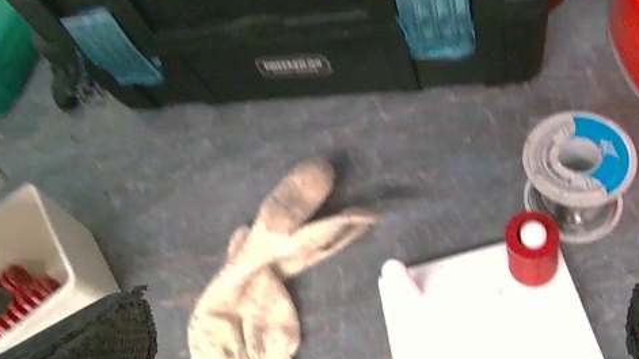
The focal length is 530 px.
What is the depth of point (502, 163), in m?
0.39
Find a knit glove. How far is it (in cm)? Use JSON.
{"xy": [243, 328], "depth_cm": 34.7}
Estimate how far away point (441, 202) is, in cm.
38.6
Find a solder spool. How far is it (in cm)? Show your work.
Pixel: (578, 155)
Edges: (522, 158), (622, 192)
Span in the image = sqrt((622 - 522)^2 + (192 - 158)^2) = 106 px
Actual span: about 5.9 cm
Distance from the camera = focal length * actual span / span in the image = 530 * 5.9 / 106 = 29.5 cm
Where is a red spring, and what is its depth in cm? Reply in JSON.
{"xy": [29, 290], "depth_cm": 40.1}
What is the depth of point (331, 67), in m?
0.41
